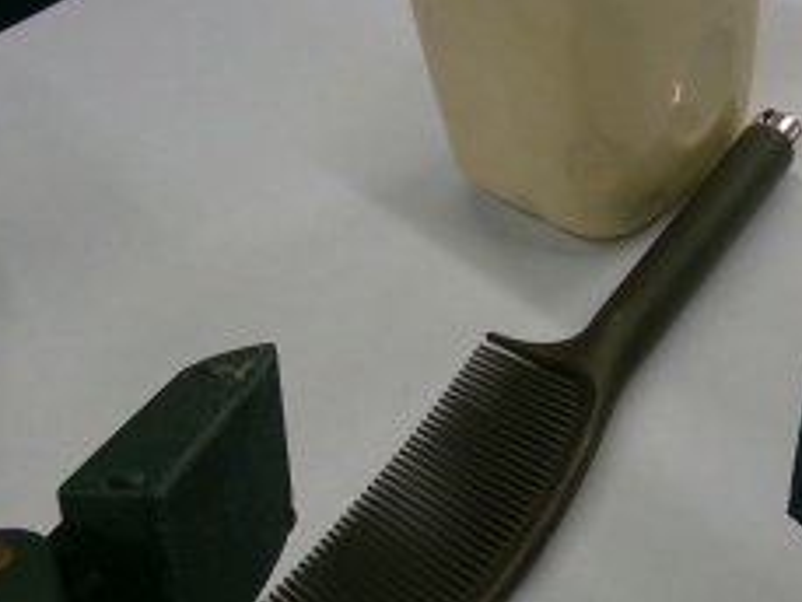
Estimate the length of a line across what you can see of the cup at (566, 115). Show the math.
Actual size ≈ 9.6 cm
Opposite edges: (443, 115), (747, 115)
Size in the image = 747 − 443 = 304 px
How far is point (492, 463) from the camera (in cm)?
20.4
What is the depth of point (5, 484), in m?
0.23
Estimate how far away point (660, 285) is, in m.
0.22
